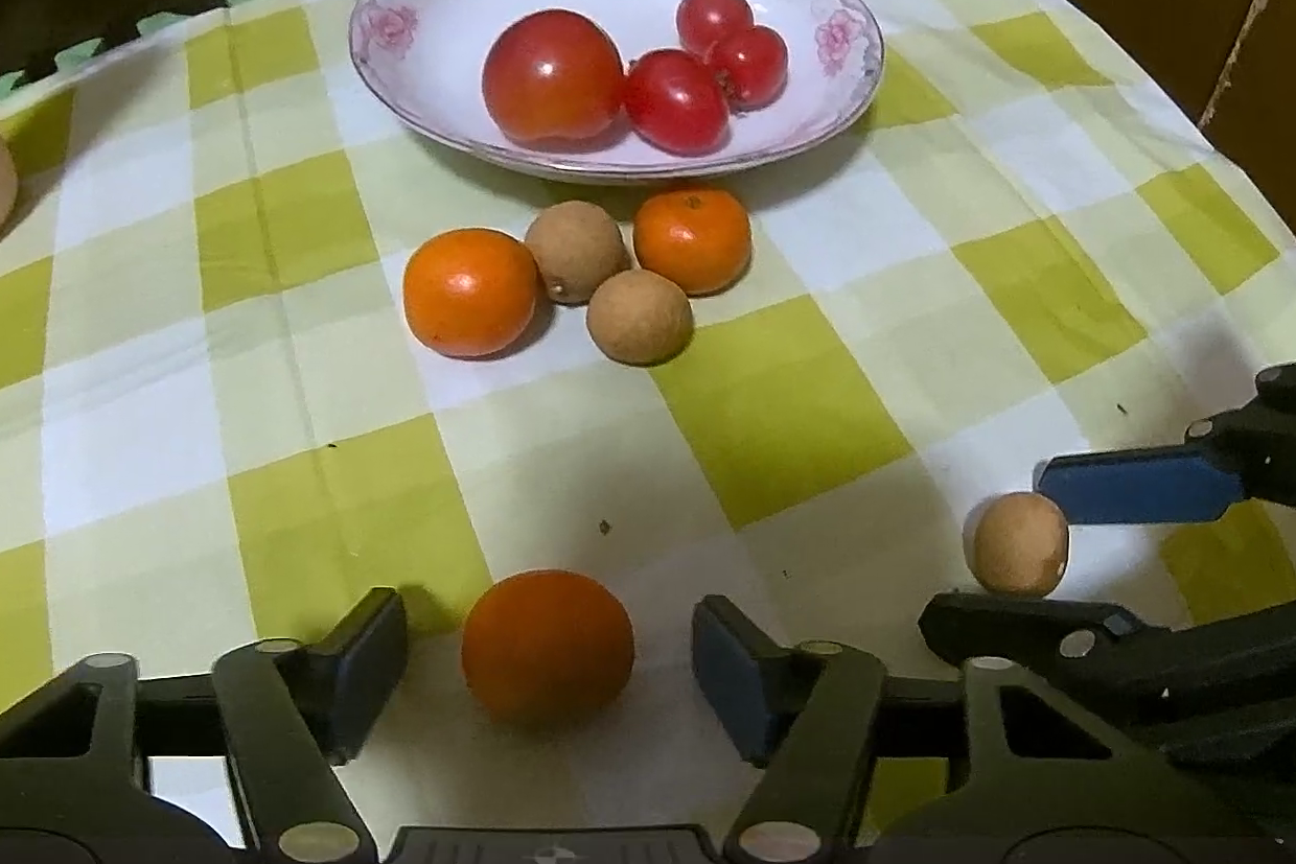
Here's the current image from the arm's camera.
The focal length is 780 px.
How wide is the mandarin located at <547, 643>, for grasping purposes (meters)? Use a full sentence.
To fit around the mandarin located at <547, 643>, the fingers should spread 0.032 m.
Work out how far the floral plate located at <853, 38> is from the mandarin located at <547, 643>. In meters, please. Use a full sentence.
The distance separating the floral plate located at <853, 38> and the mandarin located at <547, 643> is roughly 0.220 m.
